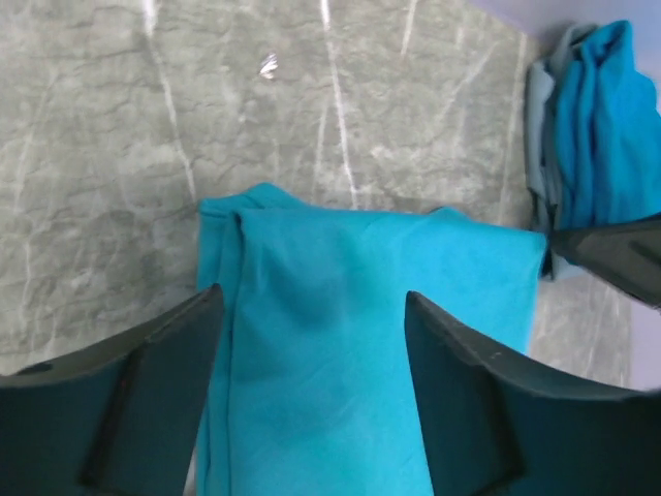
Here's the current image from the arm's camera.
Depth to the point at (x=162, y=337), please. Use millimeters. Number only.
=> 97
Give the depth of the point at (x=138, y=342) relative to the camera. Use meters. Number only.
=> 0.092
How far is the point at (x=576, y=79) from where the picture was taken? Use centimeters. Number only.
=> 33.8
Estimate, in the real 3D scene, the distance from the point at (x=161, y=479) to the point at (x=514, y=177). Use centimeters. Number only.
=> 36.1
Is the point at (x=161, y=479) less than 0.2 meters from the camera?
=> Yes
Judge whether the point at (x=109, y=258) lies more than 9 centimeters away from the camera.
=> Yes
